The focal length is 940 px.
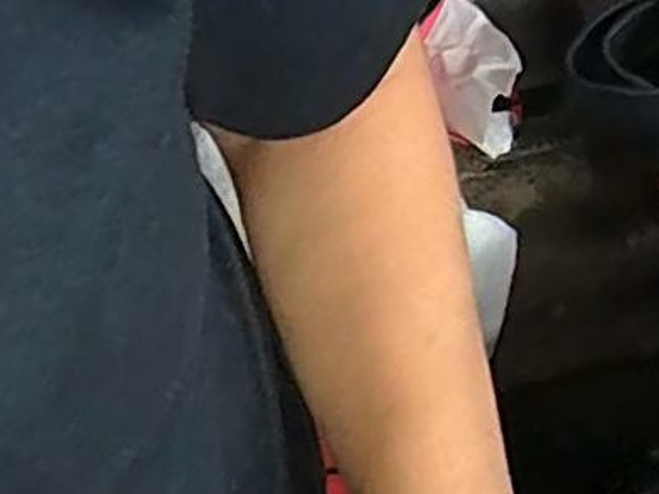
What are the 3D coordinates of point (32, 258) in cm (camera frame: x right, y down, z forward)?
(-5.1, 0.2, 16.8)

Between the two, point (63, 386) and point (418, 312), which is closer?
point (63, 386)

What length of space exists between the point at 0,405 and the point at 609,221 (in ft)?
2.342

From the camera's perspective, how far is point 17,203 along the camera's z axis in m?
0.165

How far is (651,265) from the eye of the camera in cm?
79.7

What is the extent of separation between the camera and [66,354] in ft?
0.578

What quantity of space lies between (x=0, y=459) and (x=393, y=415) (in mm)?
145

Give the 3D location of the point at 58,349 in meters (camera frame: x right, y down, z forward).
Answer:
(-0.048, 0.018, 0.174)

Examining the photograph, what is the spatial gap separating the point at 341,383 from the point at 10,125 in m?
0.170

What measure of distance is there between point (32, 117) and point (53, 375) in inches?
1.83

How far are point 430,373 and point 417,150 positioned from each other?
0.241 ft

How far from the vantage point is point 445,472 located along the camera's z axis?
0.954 ft

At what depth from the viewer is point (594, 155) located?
81.8 centimetres

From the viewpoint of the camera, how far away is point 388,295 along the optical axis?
0.299 meters

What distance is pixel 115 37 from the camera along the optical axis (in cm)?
16.4

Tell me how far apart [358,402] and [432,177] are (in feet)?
0.255

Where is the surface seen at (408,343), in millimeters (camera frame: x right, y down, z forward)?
(25, 30, 298)

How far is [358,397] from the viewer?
0.303 m

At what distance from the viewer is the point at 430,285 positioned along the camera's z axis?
30.5cm
